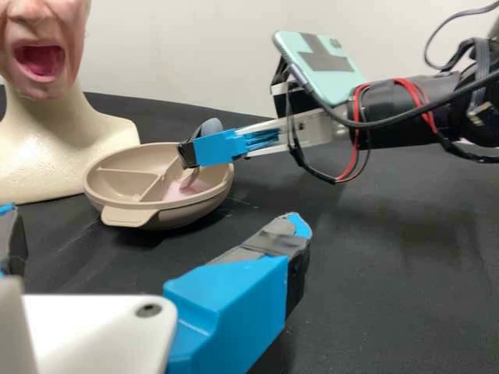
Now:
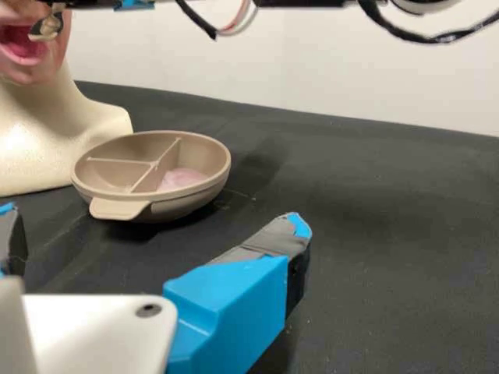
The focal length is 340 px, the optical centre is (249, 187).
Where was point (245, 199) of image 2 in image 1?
[248, 207]
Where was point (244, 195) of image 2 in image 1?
[246, 203]
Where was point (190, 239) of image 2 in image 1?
[195, 245]
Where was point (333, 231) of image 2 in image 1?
[331, 238]
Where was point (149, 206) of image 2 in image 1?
[157, 214]
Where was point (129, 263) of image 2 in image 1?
[138, 268]
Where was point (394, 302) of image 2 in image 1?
[388, 304]
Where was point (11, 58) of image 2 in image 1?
[29, 76]
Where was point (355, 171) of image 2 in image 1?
[353, 180]
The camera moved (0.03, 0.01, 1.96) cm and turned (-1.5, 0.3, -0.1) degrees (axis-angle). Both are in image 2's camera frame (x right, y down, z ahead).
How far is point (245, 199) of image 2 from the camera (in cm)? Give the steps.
Match in image 1: (248, 207)
Lens distortion: small
With the camera's turn undone = (248, 207) rotated by (1.5, -0.3, 0.1) degrees = (246, 198)
Shift in x = 246 - 245 = 1 px, too small to triangulate
Depth: about 40.4 cm
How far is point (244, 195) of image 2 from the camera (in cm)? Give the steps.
Match in image 1: (246, 203)
Lens distortion: small
With the camera's turn undone = (246, 203) rotated by (1.5, -0.3, 0.1) degrees = (244, 194)
Shift in y = 194 - 195 = -1 px, too small to triangulate
Depth: about 41.2 cm
